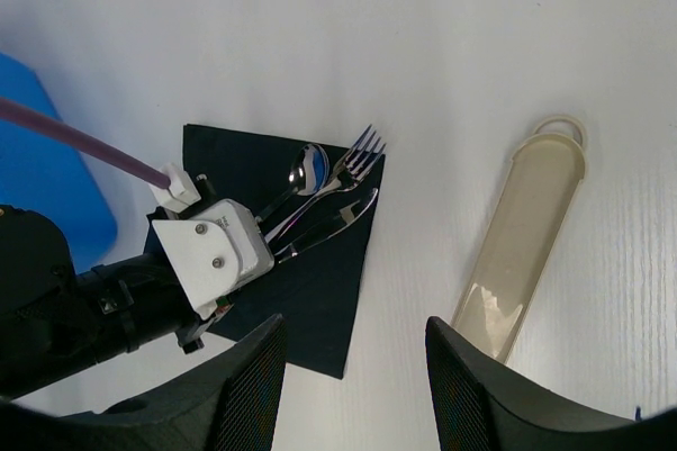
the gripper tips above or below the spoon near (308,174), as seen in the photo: below
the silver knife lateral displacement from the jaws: 0.011 meters left
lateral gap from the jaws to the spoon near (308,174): 0.041 meters left
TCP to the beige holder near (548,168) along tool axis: 0.168 meters
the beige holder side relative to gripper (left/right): right
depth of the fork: 0.363 meters
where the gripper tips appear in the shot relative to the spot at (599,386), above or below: above
